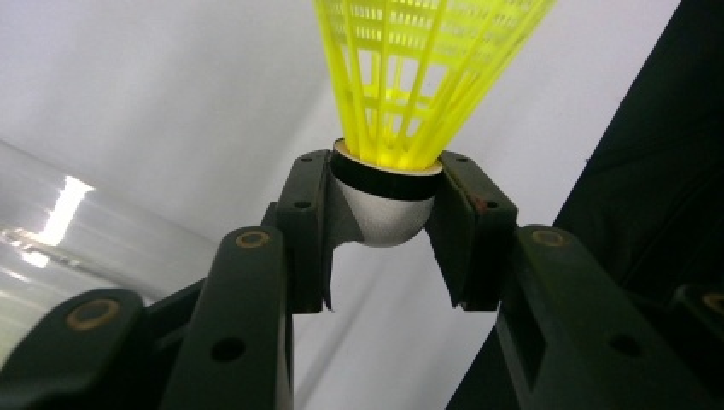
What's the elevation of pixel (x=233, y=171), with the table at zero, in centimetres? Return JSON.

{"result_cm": 0.0}

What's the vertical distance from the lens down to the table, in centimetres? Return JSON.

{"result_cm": 18.2}

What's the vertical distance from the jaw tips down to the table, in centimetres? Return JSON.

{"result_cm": 7.6}

